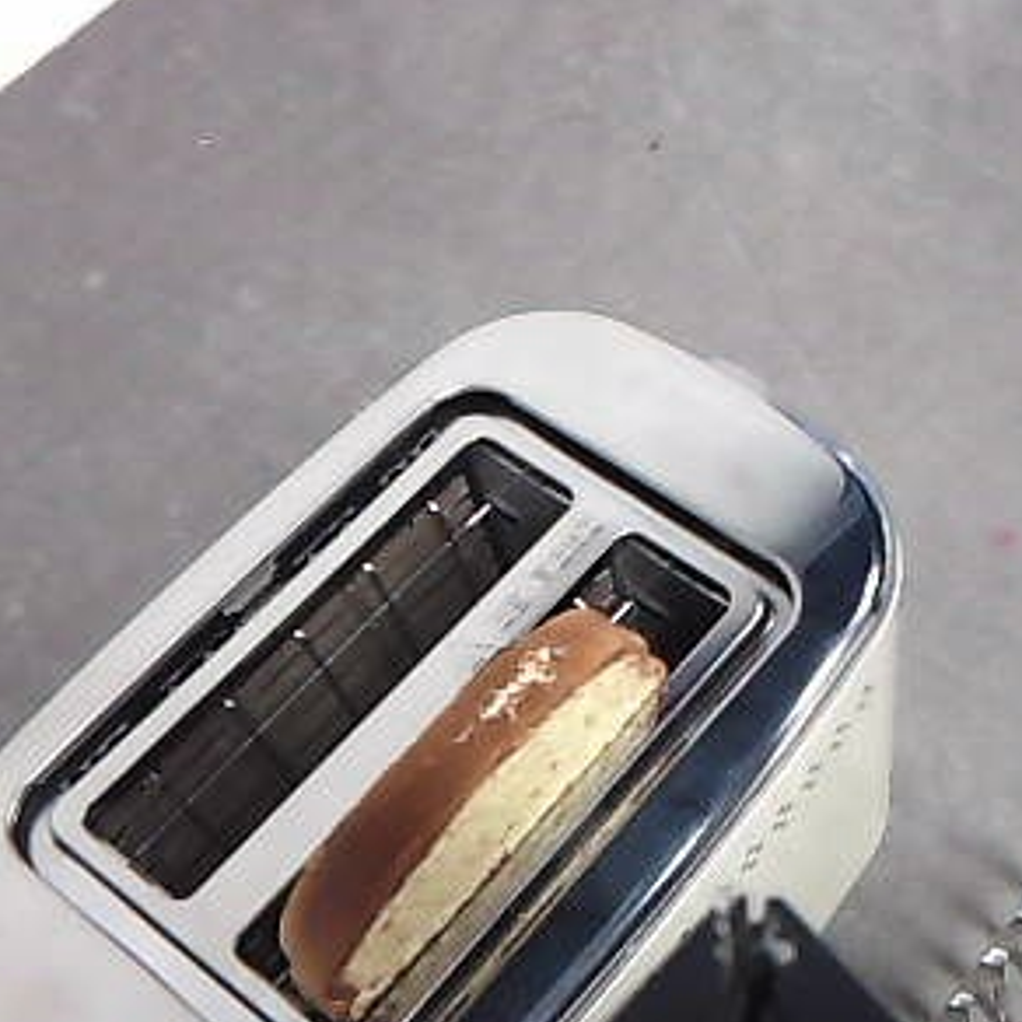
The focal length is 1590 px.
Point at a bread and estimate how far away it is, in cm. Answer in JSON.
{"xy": [558, 708], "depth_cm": 32.5}
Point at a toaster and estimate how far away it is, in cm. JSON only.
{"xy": [89, 964], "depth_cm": 35.9}
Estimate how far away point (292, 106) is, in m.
0.757
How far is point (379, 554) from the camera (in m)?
0.420
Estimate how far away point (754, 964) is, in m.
0.117
